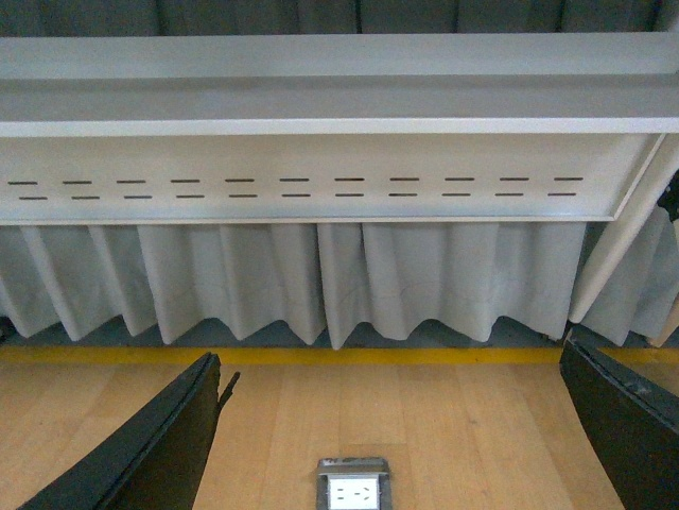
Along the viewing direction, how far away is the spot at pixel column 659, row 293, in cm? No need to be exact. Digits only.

85

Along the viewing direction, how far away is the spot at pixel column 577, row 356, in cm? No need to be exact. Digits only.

9

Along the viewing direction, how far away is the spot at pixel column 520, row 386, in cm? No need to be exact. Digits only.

83

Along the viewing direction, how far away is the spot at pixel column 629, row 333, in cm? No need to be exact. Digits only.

86

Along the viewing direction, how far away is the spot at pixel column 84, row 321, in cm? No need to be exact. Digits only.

89

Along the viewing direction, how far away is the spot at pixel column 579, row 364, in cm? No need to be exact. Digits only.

9

